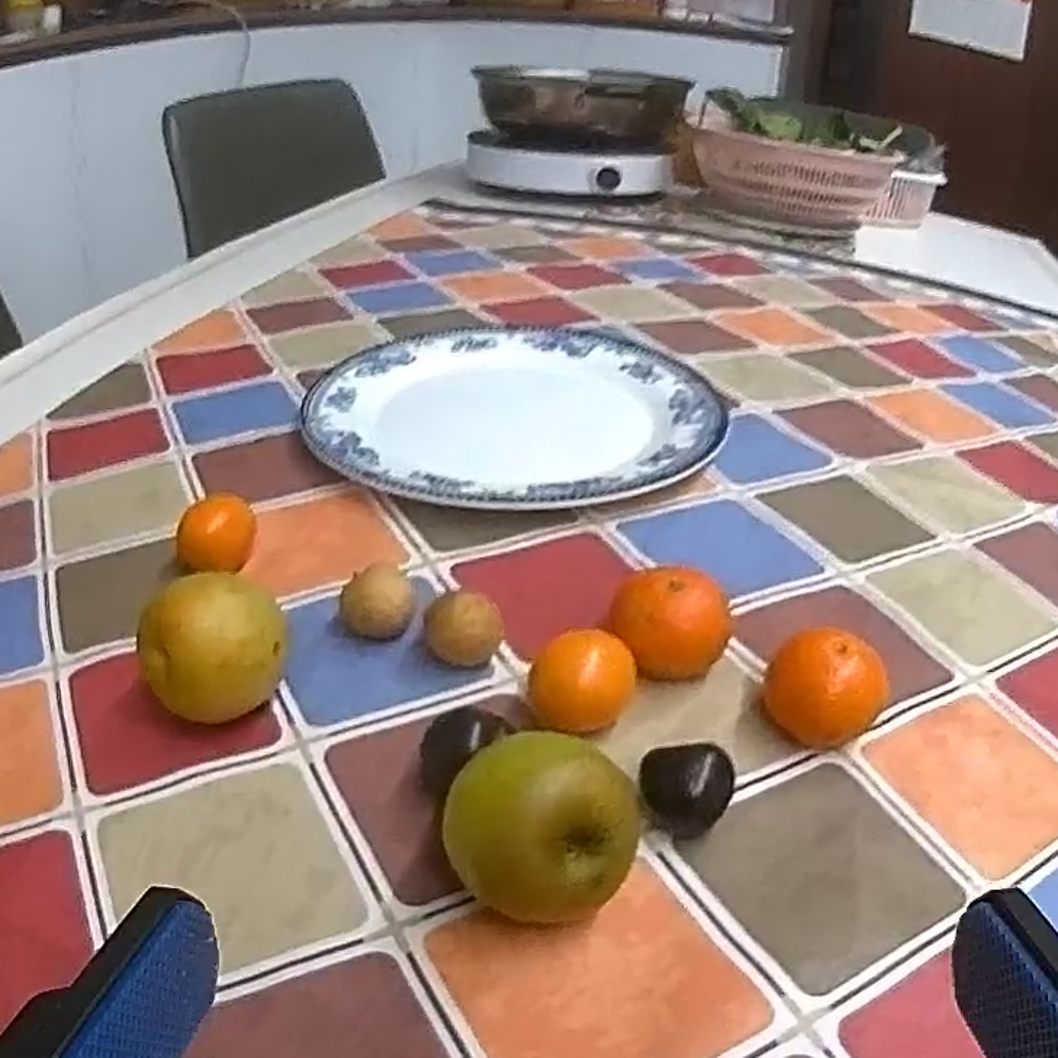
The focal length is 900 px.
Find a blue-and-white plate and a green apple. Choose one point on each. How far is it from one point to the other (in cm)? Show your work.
Blue-and-white plate: pixel (454, 417), depth ≈ 45.3 cm
Green apple: pixel (543, 817), depth ≈ 20.7 cm
Difference across the image ≈ 16.4 cm
Depth difference = 45.3 − 20.7 = 24.6 cm
Total distance = √(difference across the image² + depth difference²) = √(16.4² + 24.6²) = 29.6 cm
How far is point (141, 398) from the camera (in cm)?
47.0
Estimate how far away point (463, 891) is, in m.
0.235
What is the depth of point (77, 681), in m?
0.285
